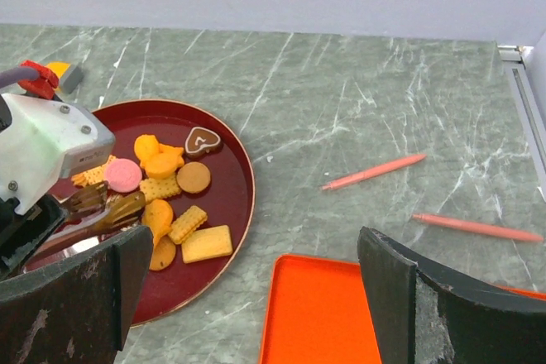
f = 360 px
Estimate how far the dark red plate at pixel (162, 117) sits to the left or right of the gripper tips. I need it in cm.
Should be 14.3 cm to the left.
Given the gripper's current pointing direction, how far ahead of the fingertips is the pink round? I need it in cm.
Still 22.2 cm.
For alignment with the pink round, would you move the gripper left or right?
Easy: left.
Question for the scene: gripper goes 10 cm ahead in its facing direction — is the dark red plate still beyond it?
Yep
